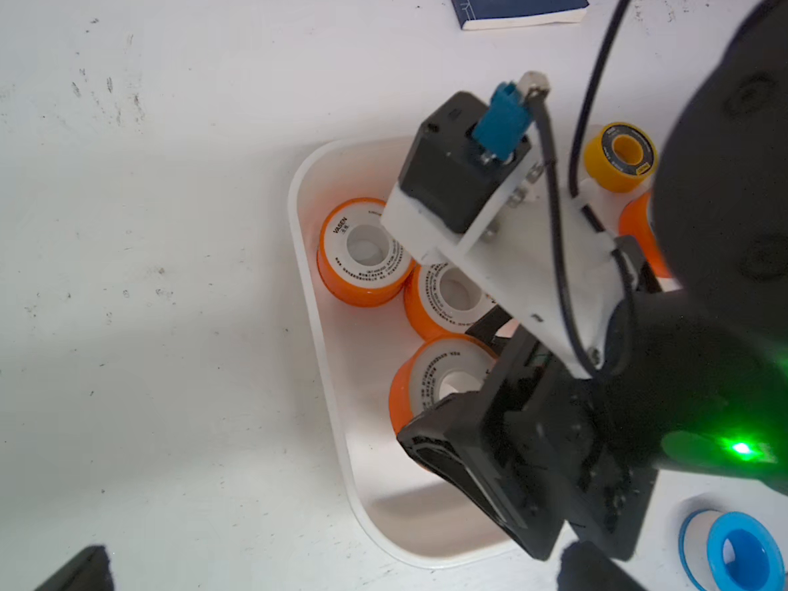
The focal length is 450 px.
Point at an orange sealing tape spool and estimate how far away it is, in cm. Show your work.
Pixel: (364, 260)
Edge pixels: (336, 207), (383, 303)
Size in the image = sqrt((383 - 336)^2 + (303 - 207)^2) = 107 px
Actual size ≈ 7.2 cm
Distance from the camera = focal length * actual size / size in the image = 450 * 7.2 / 107 = 30.3 cm
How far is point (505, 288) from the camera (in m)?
0.142
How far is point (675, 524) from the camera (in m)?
0.313
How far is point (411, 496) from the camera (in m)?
0.293
